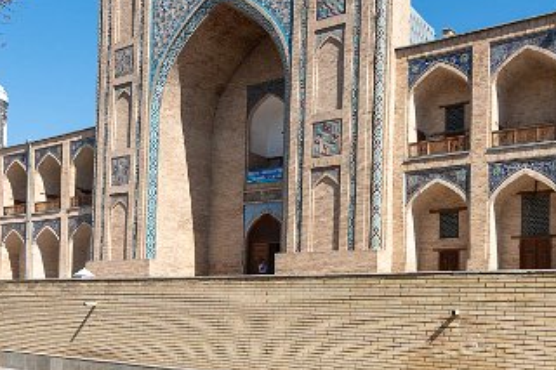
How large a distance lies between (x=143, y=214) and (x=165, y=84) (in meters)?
3.74

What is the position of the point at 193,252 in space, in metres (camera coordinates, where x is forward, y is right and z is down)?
(21.26, -2.44, 1.98)

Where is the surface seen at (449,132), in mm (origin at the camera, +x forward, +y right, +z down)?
(16477, 4004, -1220)

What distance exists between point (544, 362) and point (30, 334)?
9252mm

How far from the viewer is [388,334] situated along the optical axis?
839 centimetres

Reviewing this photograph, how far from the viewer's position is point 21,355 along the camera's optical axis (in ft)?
42.9

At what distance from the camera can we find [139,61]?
69.0ft

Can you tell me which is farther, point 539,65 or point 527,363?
point 539,65

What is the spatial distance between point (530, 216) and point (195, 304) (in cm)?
812

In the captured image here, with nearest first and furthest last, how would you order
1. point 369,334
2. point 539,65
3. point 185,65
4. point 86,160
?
point 369,334, point 539,65, point 185,65, point 86,160

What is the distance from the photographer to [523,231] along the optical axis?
15163 millimetres

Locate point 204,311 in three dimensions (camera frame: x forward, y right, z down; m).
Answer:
(10.40, -1.05, 1.82)

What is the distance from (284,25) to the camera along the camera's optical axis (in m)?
17.8

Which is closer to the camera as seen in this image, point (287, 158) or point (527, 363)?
point (527, 363)

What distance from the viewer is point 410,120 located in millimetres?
16468

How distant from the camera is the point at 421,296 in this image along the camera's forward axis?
8190mm

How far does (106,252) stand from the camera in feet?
70.3

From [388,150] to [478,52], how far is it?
2.93m

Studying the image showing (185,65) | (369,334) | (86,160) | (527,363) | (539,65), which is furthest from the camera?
(86,160)

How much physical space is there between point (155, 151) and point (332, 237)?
671 centimetres

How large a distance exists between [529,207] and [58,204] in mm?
17194

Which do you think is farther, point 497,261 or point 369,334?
point 497,261

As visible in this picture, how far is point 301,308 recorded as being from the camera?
9286 mm
